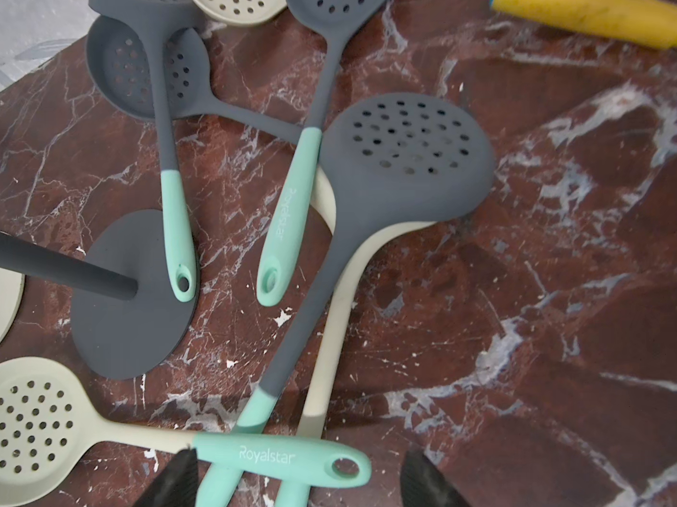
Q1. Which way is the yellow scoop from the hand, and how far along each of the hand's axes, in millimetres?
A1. The fingertips need to go 185 millimetres to the right, 131 millimetres up and 166 millimetres forward.

